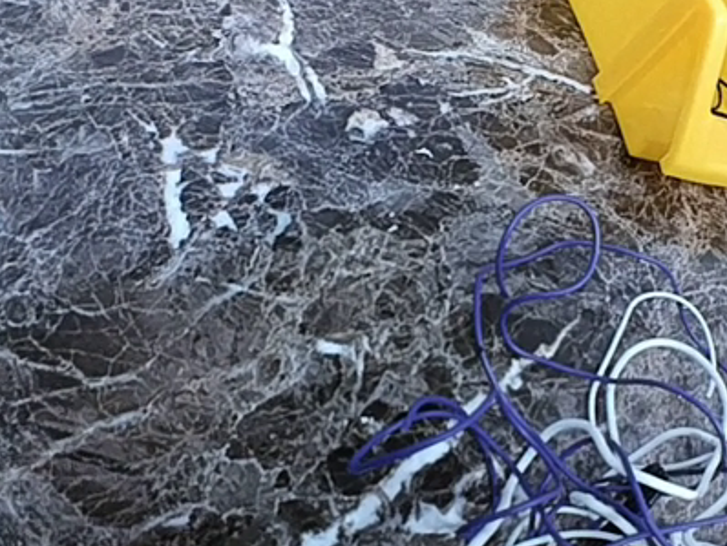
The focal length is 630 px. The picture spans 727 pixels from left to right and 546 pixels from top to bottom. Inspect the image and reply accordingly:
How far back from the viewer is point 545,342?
0.646ft

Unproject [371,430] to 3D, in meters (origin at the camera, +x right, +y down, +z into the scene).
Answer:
(0.002, 0.042, 0.166)

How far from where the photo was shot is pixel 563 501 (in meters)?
0.164

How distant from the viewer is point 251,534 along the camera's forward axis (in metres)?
0.144

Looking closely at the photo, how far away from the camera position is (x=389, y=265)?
19.1 cm

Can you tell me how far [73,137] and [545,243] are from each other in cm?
16.1

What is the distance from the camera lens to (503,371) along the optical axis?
0.614 ft

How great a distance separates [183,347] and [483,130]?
137 mm

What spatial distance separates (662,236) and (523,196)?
0.069 m

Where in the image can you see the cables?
(640,503)

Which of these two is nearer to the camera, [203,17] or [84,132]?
[84,132]

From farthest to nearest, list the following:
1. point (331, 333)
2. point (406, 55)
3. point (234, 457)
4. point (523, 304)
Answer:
1. point (406, 55)
2. point (523, 304)
3. point (331, 333)
4. point (234, 457)

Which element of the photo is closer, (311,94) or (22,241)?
(22,241)

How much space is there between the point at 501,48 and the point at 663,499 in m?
0.193

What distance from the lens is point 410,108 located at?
223 mm

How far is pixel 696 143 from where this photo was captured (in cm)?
21.4

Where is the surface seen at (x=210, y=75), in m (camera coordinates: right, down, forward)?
(-0.052, -0.067, 0.201)

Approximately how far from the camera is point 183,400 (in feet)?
0.505
